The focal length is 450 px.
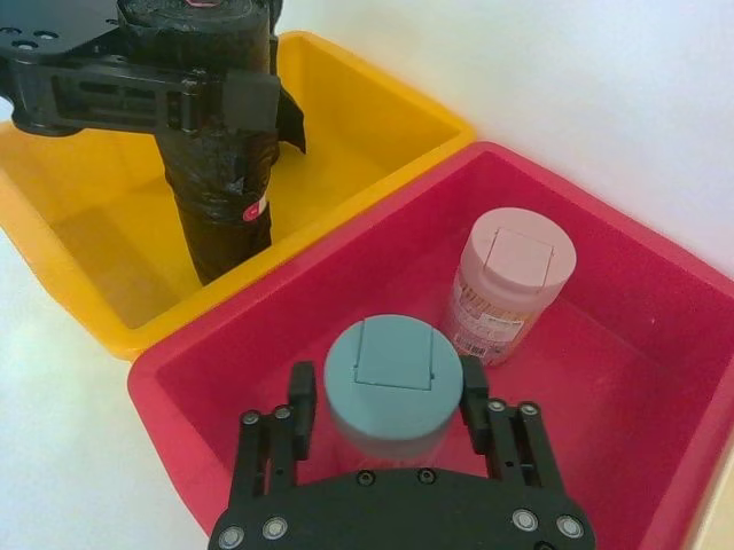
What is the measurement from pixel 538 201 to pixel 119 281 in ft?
0.835

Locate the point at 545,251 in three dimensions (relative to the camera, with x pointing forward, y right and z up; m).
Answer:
(0.207, 0.081, 0.011)

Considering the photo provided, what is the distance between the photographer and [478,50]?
27.6 centimetres

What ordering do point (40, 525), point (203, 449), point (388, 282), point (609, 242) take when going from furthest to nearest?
point (388, 282) > point (609, 242) > point (40, 525) > point (203, 449)

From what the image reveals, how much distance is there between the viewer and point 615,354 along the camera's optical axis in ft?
0.871

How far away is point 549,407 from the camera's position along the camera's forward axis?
9.67 inches

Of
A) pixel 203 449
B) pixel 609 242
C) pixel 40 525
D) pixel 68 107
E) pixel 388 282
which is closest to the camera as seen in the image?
pixel 68 107

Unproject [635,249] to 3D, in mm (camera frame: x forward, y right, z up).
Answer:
(239, 143, 14)

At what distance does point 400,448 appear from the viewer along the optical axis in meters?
0.143

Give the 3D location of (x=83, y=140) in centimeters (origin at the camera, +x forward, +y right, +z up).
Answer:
(27.1, -17.4, 8.2)

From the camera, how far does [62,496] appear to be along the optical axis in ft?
0.676

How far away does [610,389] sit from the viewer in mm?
253

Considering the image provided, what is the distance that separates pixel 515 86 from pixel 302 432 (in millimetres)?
237

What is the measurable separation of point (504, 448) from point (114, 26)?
0.177m

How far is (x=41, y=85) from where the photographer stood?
0.127 metres

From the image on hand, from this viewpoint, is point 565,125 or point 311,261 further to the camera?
point 565,125

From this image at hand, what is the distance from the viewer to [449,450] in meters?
0.228

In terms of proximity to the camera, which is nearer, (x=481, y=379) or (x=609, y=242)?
(x=481, y=379)

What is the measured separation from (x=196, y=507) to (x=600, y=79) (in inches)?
10.48

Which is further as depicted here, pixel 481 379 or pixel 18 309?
pixel 18 309

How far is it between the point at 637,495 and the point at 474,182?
18.8 cm

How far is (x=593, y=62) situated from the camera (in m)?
0.232

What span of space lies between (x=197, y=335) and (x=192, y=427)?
3.7 centimetres
